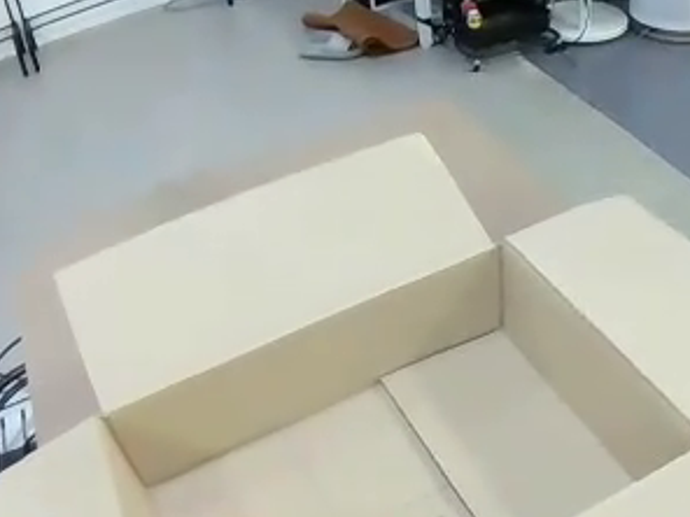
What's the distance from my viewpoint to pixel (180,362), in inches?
Somewhere near 24.7in.

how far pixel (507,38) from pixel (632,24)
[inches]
That's roughly 23.3in.

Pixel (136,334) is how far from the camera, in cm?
64.6cm from the camera.

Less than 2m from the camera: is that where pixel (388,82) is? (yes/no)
No

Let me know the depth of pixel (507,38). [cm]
It's roughly 306.8cm from the lens.

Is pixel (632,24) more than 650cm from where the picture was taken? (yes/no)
No

